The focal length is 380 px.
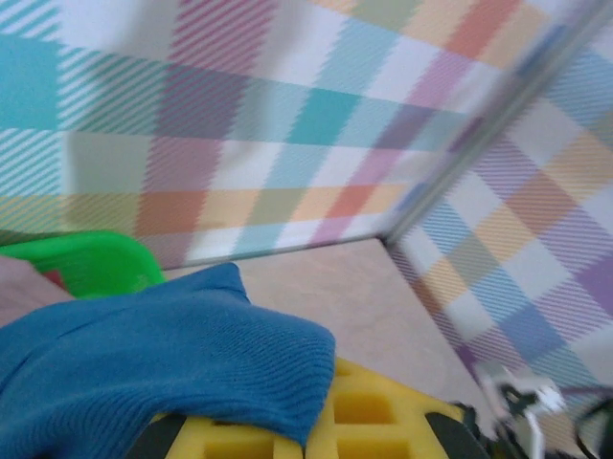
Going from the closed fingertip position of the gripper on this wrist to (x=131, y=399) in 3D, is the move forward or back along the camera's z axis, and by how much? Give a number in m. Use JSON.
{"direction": "back", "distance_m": 0.021}

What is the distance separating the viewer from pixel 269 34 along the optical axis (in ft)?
1.236

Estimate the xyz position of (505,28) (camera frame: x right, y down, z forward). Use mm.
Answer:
(290, -289, 529)

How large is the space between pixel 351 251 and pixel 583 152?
0.450 metres

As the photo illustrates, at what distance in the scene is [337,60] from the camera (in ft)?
1.447

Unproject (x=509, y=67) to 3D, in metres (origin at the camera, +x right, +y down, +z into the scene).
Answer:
(0.340, -0.267, 0.608)

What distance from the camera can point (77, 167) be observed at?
0.397 meters

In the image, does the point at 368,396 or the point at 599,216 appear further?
the point at 599,216

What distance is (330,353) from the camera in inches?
3.08

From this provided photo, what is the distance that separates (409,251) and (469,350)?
254 millimetres

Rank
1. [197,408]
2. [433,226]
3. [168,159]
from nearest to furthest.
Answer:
[197,408]
[168,159]
[433,226]

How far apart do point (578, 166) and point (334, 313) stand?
0.484m

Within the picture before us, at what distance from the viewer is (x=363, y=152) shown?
61.7 cm

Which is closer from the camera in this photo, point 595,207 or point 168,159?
point 168,159

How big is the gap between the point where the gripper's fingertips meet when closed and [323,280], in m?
0.644

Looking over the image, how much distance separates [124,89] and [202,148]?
4.62 inches

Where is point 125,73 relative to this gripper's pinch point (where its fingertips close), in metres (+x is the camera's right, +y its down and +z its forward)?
(-0.162, -0.180, 0.250)

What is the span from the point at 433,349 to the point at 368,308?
155 millimetres

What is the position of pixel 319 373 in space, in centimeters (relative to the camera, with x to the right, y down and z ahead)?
(0.4, 2.8, 7.5)

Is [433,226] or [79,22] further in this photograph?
[433,226]

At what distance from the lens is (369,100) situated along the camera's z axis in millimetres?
524

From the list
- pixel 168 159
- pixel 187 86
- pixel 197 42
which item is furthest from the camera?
pixel 168 159

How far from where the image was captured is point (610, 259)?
23.63 inches

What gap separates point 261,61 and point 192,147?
128mm

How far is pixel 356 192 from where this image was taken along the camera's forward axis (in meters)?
0.713

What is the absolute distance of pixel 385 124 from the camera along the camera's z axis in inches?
23.01

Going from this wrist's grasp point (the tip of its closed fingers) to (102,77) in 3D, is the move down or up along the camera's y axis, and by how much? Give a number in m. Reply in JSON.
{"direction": "up", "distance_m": 0.173}
